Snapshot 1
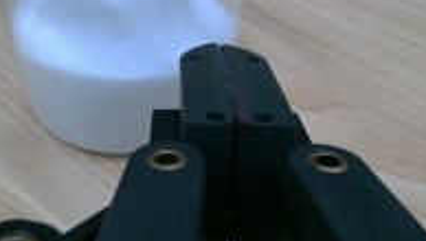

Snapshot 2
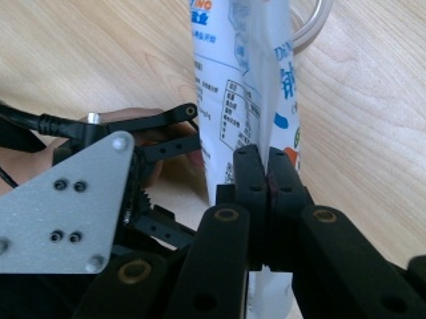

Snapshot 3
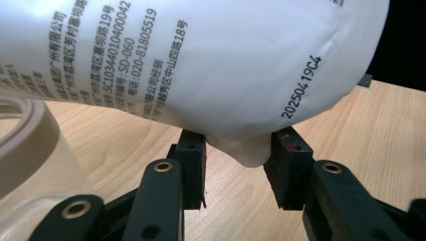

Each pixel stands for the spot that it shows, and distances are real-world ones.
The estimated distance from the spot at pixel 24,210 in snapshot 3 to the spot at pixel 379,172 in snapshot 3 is 24.5 centimeters.
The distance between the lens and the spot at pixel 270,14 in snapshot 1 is 21.8 centimeters.
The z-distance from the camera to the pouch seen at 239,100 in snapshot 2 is 13.6 centimeters.
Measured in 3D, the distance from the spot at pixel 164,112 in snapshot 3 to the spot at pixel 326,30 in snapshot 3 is 5.2 centimeters.
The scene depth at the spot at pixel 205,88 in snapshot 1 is 9.1 centimeters.
